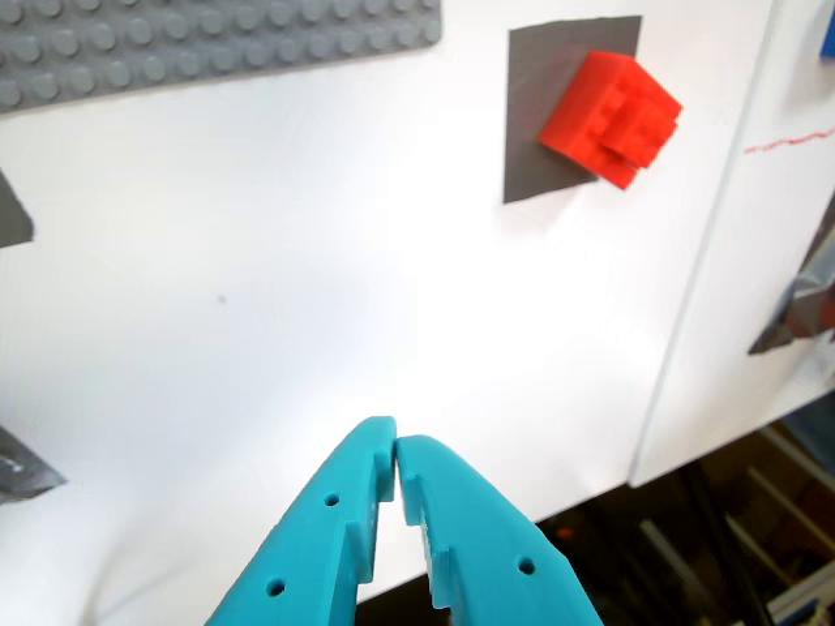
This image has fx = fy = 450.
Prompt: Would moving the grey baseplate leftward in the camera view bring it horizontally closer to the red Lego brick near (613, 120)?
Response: no

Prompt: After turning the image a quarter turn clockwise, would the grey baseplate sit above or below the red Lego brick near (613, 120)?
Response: above

